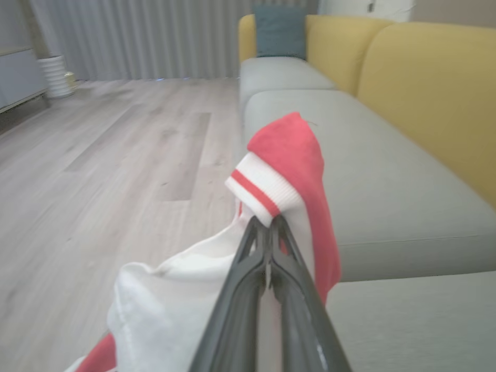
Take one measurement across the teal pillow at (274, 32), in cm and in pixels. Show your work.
True size: about 43.2 cm
Endpoints: (256, 32), (305, 32)
Apparent size = 305 - 256 = 49 px
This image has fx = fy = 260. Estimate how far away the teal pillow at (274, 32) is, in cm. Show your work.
Depth = focal length * true size / apparent size = 260 * 43.2 / 49 = 229.2 cm
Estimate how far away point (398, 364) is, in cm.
28.6
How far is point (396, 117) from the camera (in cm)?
102.6
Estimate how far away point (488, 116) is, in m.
0.635
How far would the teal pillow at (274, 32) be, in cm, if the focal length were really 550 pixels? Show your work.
Depth = focal length * true size / apparent size = 550 * 43.2 / 49 = 484.9 cm
